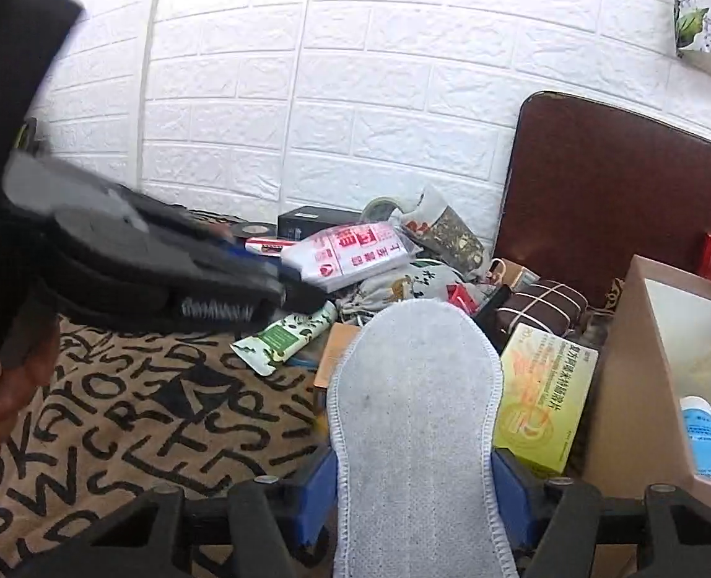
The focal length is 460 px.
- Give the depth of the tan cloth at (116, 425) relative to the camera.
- 22.5cm
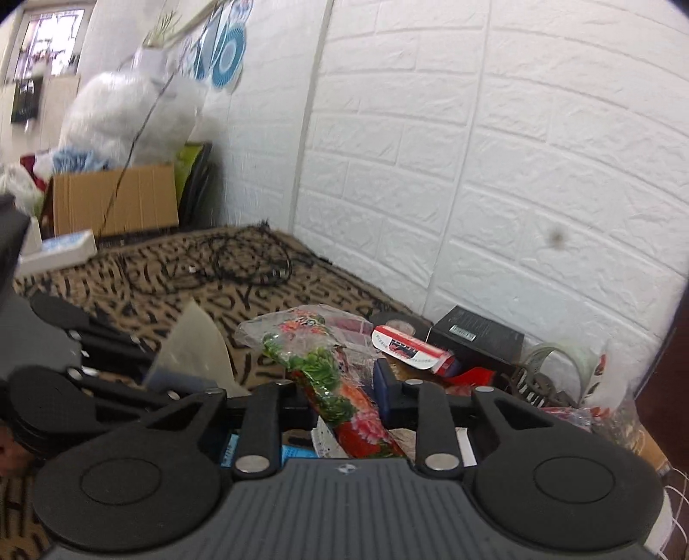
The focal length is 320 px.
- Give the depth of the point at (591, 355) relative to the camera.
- 21.4cm
